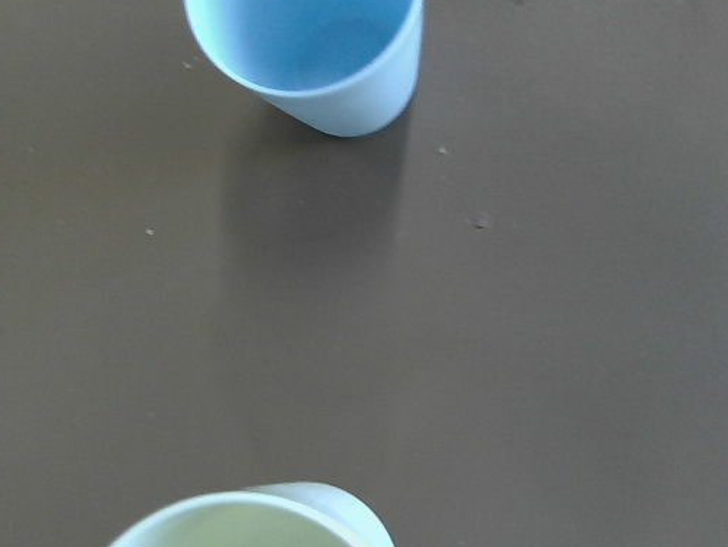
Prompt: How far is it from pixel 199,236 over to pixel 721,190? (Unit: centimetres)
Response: 21.5 centimetres

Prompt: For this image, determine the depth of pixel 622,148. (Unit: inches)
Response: 10.5 inches

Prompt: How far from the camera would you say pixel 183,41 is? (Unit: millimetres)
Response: 302 millimetres

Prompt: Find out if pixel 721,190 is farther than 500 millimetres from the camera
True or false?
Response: false

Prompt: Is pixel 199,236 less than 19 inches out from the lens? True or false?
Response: true

